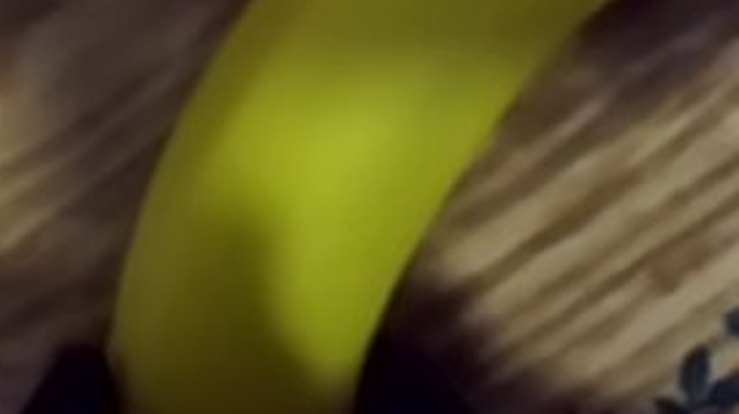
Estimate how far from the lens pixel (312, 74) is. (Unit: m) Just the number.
0.118
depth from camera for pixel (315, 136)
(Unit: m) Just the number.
0.119
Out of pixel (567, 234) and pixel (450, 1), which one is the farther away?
pixel (567, 234)
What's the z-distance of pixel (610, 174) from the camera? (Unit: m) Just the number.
0.159
